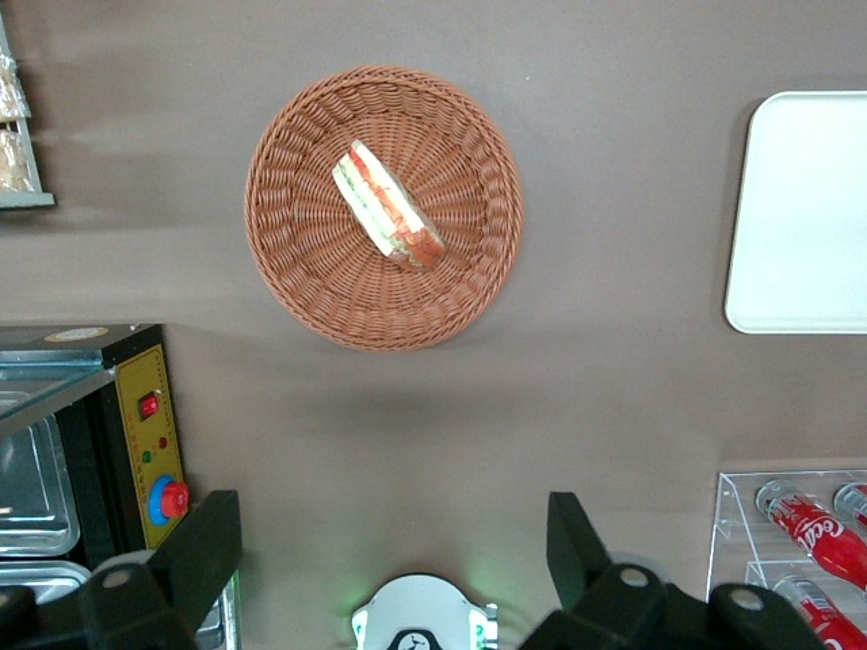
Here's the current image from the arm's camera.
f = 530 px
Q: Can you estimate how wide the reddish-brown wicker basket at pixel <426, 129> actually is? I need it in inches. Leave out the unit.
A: 11.4
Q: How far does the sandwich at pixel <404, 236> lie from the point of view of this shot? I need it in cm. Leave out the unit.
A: 48.4
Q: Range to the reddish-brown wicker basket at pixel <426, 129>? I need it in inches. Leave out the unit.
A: 22.3
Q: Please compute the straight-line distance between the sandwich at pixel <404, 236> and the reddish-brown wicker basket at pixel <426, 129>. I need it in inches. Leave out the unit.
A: 6.2
